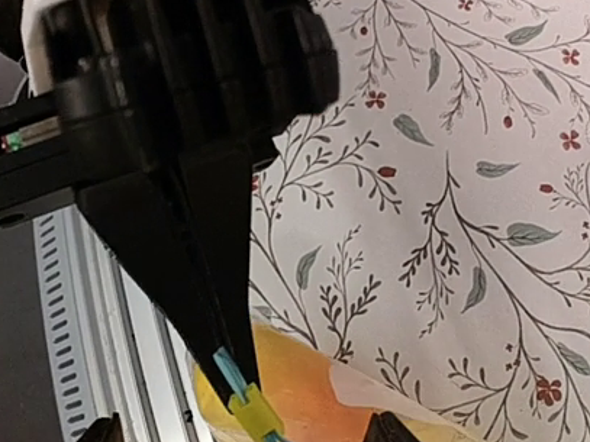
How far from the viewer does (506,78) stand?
0.979 ft

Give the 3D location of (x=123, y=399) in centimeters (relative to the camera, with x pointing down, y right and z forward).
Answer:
(12.7, -11.7, 31.8)

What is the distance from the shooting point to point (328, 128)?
0.33m

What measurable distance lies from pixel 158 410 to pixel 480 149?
0.27 metres

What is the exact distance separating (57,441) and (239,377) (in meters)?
0.29

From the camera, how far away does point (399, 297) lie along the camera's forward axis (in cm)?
28.1

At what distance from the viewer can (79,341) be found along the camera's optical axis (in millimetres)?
348

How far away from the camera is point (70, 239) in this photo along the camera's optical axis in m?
0.38

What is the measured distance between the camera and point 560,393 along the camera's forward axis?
0.23 metres

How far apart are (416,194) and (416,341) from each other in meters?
0.09

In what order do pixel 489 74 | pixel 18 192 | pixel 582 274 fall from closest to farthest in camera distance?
pixel 18 192, pixel 582 274, pixel 489 74

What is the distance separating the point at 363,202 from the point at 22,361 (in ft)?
1.00

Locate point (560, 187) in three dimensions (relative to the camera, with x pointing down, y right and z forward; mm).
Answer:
(-17, 158, 266)

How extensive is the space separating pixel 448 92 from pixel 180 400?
10.58 inches

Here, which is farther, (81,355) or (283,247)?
(81,355)

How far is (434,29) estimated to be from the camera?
0.33 metres

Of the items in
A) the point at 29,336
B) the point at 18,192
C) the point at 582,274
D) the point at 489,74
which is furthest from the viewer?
the point at 29,336

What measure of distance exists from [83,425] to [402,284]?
247mm

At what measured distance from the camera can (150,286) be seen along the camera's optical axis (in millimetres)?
121

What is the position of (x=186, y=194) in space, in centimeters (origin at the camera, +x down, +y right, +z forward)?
(-0.7, -2.8, 12.4)

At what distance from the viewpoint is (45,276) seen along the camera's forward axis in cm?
38.1

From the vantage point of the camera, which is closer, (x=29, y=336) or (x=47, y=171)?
(x=47, y=171)

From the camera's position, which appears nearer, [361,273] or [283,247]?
[361,273]
